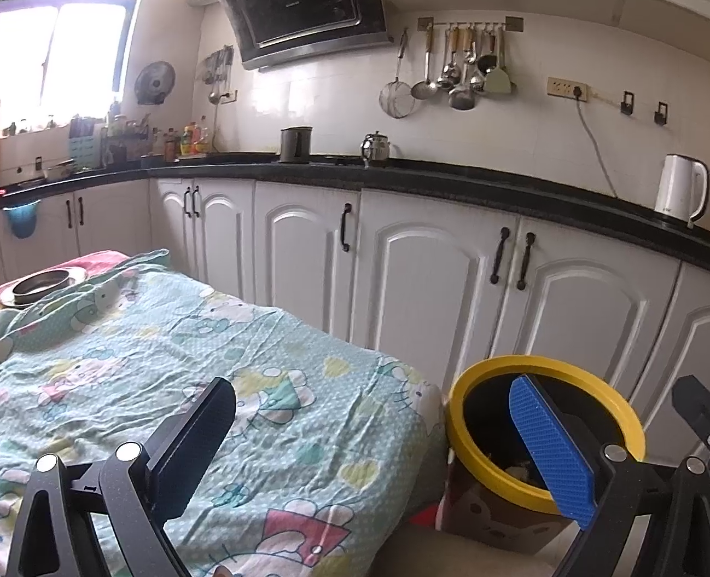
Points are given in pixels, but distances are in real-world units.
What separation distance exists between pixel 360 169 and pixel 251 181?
1.392 feet

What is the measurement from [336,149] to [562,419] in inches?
60.76

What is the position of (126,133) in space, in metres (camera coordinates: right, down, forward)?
(-1.410, -0.947, 1.556)

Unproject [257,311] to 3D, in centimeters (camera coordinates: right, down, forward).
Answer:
(-13.0, 3.0, 43.6)

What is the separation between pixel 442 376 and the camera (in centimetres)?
85.1

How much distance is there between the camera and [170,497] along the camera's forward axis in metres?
0.063

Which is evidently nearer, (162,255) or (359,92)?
(162,255)

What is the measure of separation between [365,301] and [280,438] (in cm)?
68.5

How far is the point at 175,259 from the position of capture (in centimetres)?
142.3

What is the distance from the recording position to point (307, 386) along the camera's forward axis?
1.021ft

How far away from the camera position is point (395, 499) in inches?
8.33

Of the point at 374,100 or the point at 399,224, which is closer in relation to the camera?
the point at 399,224

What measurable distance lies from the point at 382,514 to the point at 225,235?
1150 millimetres

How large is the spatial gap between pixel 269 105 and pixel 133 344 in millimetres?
1651

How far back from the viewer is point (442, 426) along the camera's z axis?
0.323 m

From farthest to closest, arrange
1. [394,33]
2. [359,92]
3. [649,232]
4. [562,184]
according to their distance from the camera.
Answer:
[359,92] > [394,33] > [562,184] > [649,232]

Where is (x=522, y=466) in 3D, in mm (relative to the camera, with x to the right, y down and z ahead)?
(276, 297, 454)

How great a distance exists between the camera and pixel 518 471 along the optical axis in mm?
446

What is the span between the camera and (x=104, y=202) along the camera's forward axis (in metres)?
1.219

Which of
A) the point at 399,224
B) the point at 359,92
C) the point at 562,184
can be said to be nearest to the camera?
the point at 399,224

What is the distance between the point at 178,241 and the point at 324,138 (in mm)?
821

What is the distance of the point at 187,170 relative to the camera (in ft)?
3.799

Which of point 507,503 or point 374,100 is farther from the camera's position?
point 374,100
